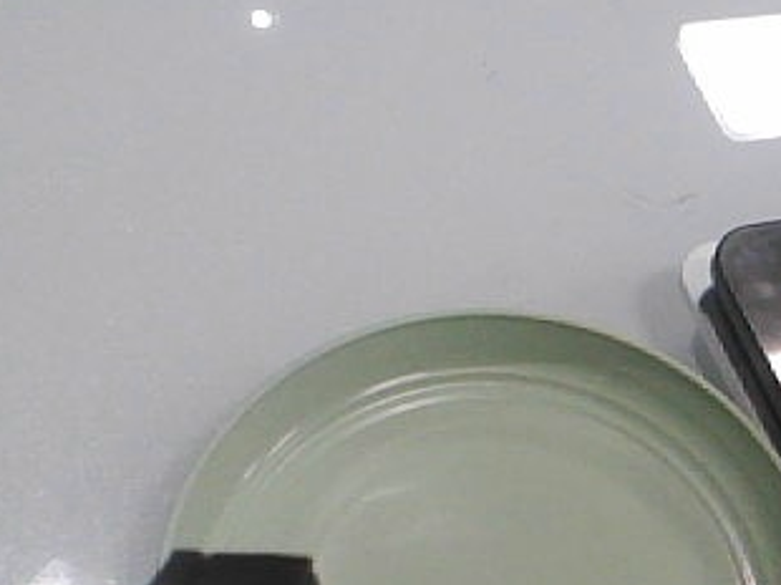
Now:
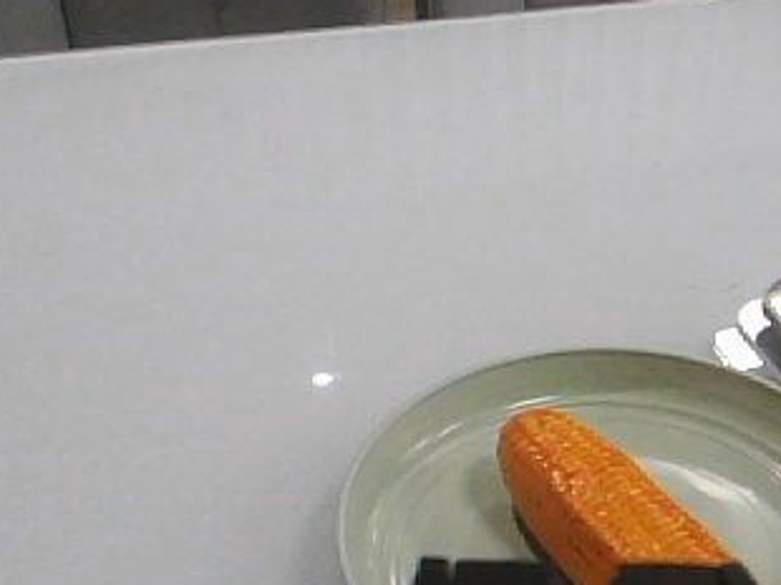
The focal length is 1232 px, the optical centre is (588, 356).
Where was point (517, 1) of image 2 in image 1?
out of view
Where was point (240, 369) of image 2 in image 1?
[77, 273]
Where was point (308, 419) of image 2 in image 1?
[153, 358]
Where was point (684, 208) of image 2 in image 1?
[640, 70]
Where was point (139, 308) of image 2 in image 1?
out of view
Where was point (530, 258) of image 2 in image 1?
[448, 131]
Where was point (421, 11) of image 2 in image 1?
out of view
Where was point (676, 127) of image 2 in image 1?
out of view
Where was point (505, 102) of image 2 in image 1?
out of view
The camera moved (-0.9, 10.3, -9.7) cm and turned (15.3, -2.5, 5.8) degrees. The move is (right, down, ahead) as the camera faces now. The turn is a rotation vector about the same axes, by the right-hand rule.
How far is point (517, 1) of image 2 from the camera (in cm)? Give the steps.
Same point in image 1: out of view, so can't triangulate
Depth by eye: about 120.4 cm
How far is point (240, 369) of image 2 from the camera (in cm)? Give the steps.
Same point in image 1: (77, 273)
Lens distortion: small
Without the rotation = (77, 273) rotated by (-15.3, 2.5, -5.8) degrees = (139, 654)
Disparity in y = 654 - 369 = 285 px
Pixels from centre = 654 - 356 = 298 px
Depth = (focal length * move down - pixels from centre * move ahead) / disparity = (1232 * 10.3 - 298 * (-9.7)) / 285 = (12689.6 - (-2890.6)) / 285 = 15580.2 / 285 = 54.7 cm
